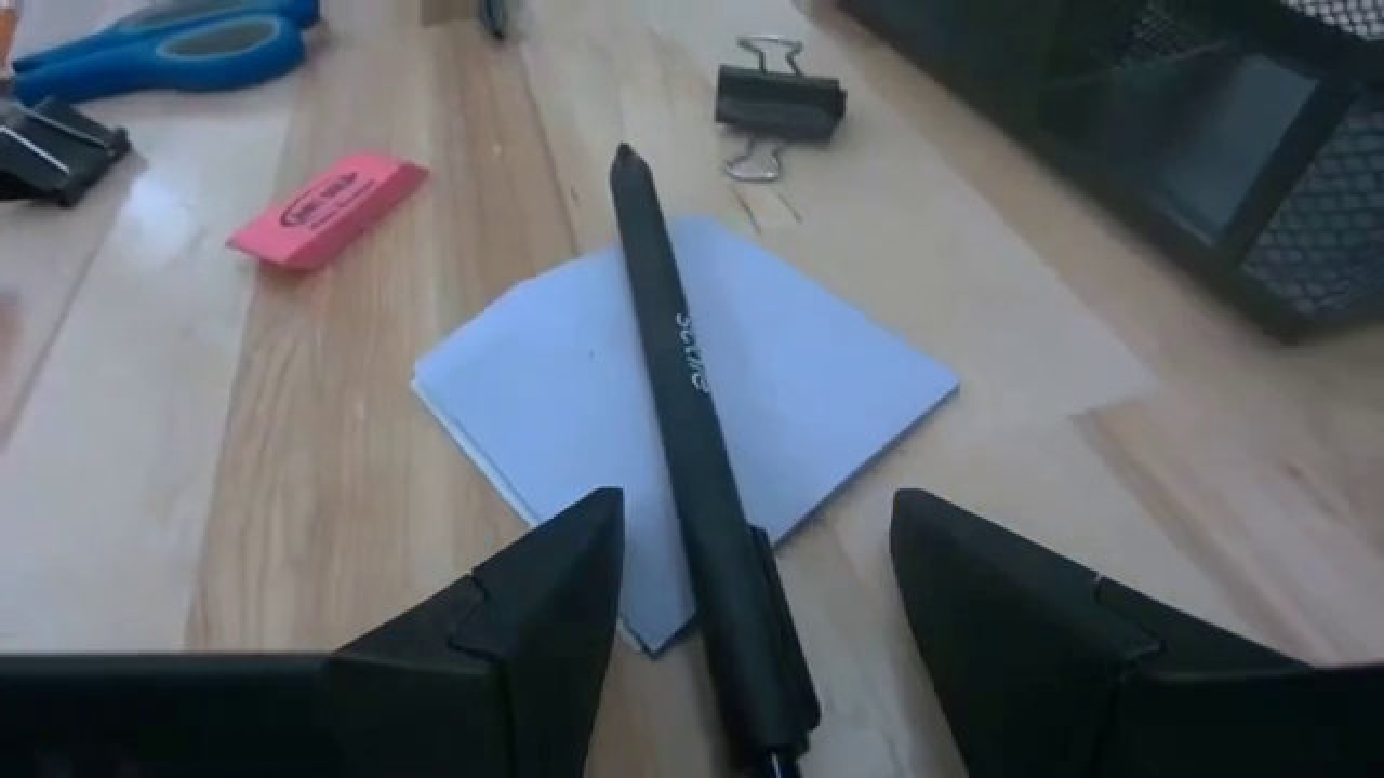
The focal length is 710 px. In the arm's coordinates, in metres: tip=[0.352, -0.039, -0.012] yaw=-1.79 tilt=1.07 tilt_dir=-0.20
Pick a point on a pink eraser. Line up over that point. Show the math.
Pink eraser: at (325, 206)
Spot straight below the gripper: (760, 519)
Error right in the picture ≈ -0.104 m
Error up in the picture ≈ 0.093 m
Picture right, in the arm's axes = (cos(yaw), sin(yaw)) = (cos(-1.79), sin(-1.79)) = (-0.217, -0.976)
Picture up, in the arm's axes = (-sin(yaw), cos(yaw)) = (0.976, -0.217)
Move = error right · picture right + error up · picture up = -0.104 · (-0.217, -0.976) + 0.093 · (0.976, -0.217) = (0.113, 0.081) m
New position = tip + move = (0.352, -0.039) + (0.113, 0.081) = (0.465, 0.042) m
Distance to move = √(0.113² + 0.081²) = 0.139 m
Lined up before moving (within 0.02 m)? 0.139 ≥ 0.02, so no
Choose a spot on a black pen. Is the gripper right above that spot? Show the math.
Black pen: at (690, 441)
Spot straight below the gripper: (760, 519)
Error right in the picture ≈ -0.011 m
Error up in the picture ≈ 0.011 m
Picture right, in the arm's axes = (cos(yaw), sin(yaw)) = (cos(-1.79), sin(-1.79)) = (-0.217, -0.976)
Picture up, in the arm's axes = (-sin(yaw), cos(yaw)) = (0.976, -0.217)
Move = error right · picture right + error up · picture up = -0.011 · (-0.217, -0.976) + 0.011 · (0.976, -0.217) = (0.013, 0.008) m
New position = tip + move = (0.352, -0.039) + (0.013, 0.008) = (0.365, -0.031) m
Distance to move = √(0.013² + 0.008²) = 0.015 m
Lined up (within 0.02 m)? 0.015 < 0.02, so yes
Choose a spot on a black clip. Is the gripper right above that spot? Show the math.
Black clip: at (781, 98)
Spot straight below the gripper: (760, 519)
Error right in the picture ≈ 0.013 m
Error up in the picture ≈ 0.124 m
Picture right, in the arm's axes = (cos(yaw), sin(yaw)) = (cos(-1.79), sin(-1.79)) = (-0.217, -0.976)
Picture up, in the arm's axes = (-sin(yaw), cos(yaw)) = (0.976, -0.217)
Move = error right · picture right + error up · picture up = 0.013 · (-0.217, -0.976) + 0.124 · (0.976, -0.217) = (0.118, -0.040) m
New position = tip + move = (0.352, -0.039) + (0.118, -0.040) = (0.470, -0.079) m
Distance to move = √(0.118² + (-0.040)²) = 0.125 m
Lined up (within 0.02 m)? 0.125 ≥ 0.02, so no
